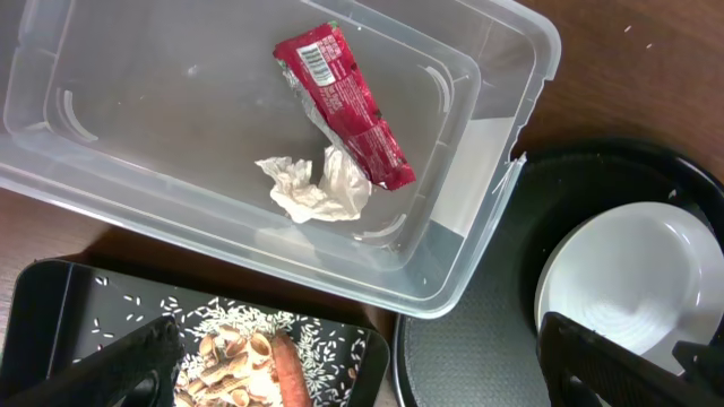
Operator: if the fingers only open to 1.8cm, is the red wrapper narrow enough for them? True or false?
Robot: false
Operator: The tissue stays where it is. Does the red wrapper need to move up or down in the image to get there?
Robot: down
